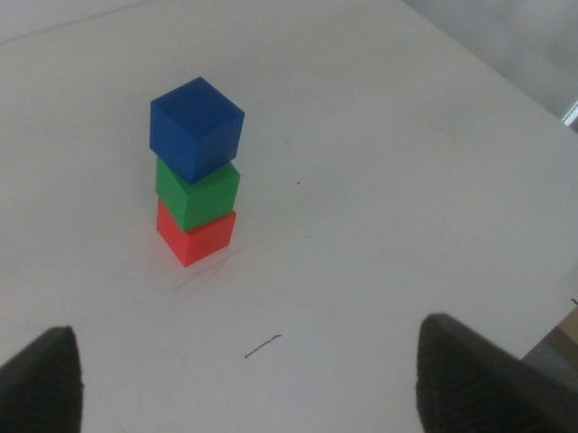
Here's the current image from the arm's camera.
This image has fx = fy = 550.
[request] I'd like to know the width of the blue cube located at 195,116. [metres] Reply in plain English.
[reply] The blue cube located at 195,116 is approximately 0.074 m in width.
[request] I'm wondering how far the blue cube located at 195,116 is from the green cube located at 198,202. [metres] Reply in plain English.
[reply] From the green cube located at 198,202 to the blue cube located at 195,116 it is 0.078 m.
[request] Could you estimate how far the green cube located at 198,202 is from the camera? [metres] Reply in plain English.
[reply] The camera's distance to the green cube located at 198,202 comes out to 0.447 m.
